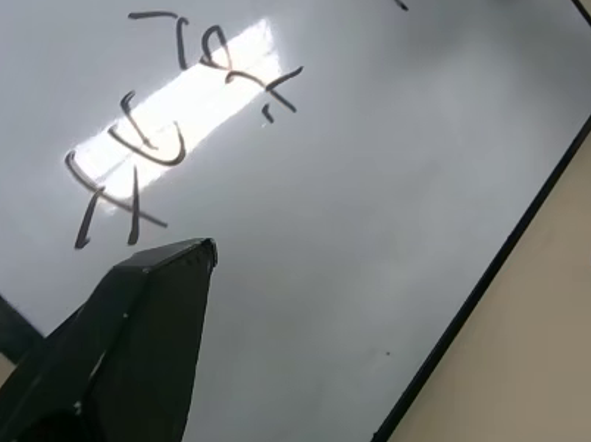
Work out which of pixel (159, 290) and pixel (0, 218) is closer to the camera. Of pixel (159, 290) and pixel (0, 218), the lower depth value goes to pixel (159, 290).
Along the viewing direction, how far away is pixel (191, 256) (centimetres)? Pixel (191, 256) has a depth from the camera of 9.9 centimetres.
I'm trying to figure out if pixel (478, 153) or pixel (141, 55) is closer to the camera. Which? Of pixel (478, 153) and pixel (141, 55), the camera is closer to pixel (141, 55).
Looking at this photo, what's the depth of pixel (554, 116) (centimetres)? Pixel (554, 116) has a depth from the camera of 27.1 centimetres.
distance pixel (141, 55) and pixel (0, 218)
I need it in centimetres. The vector from pixel (141, 55) to pixel (0, 218) has a length of 6.2 centimetres.
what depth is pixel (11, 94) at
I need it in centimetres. Pixel (11, 94) has a depth from the camera of 15.8 centimetres.
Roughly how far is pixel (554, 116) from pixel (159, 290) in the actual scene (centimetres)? The segment joining pixel (554, 116) and pixel (159, 290) has a length of 24.6 centimetres.
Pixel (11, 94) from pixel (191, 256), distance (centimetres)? Pixel (191, 256) lies at a distance from pixel (11, 94) of about 9.1 centimetres.
